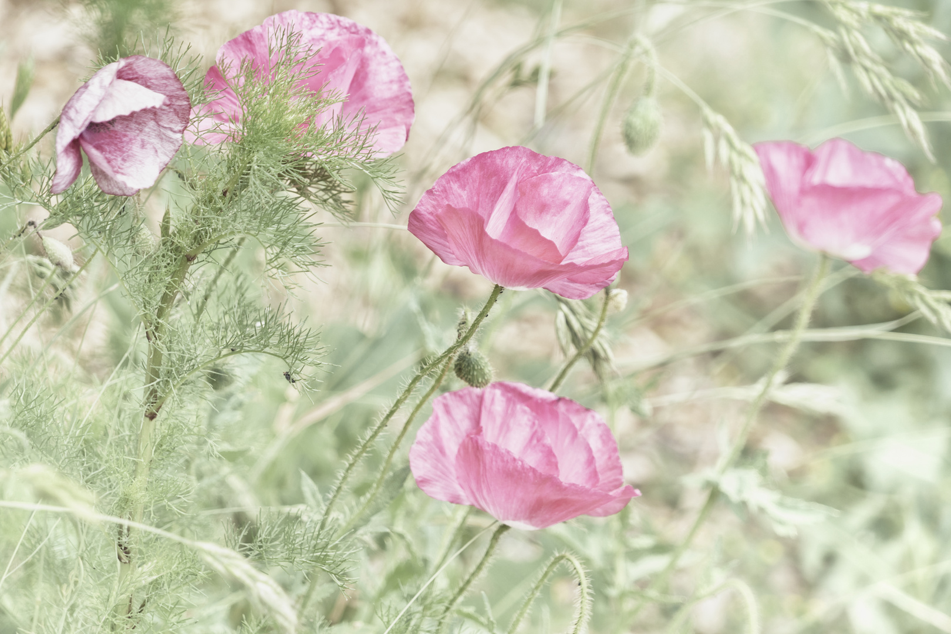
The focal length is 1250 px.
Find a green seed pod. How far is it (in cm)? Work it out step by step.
Position in the image: (642, 125)
Edge pixels: (634, 155), (650, 96)
Apparent span = √((650 − 634)² + (155 − 96)²) = 61 px
True span ≈ 2.0 cm
Distance = focal length × true span / apparent span = 1250 × 2.0 / 61 = 41.0 cm
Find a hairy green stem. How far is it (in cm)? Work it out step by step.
Position in the image: (748, 422)
Edge pixels: (631, 619), (828, 259)
Apparent span = √((828 − 631)² + (619 − 259)²) = 410 px
True span ≈ 13.9 cm
Distance = focal length × true span / apparent span = 1250 × 13.9 / 410 = 42.4 cm
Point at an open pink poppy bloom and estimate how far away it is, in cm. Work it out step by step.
Position in the image: (518, 457)
Edge pixels: (417, 435), (638, 492)
Apparent span = √((638 − 417)² + (492 − 435)²) = 228 px
True span ≈ 6.2 cm
Distance = focal length × true span / apparent span = 1250 × 6.2 / 228 = 34.0 cm
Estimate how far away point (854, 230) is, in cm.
42.9
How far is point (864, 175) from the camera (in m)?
0.445
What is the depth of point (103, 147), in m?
0.303
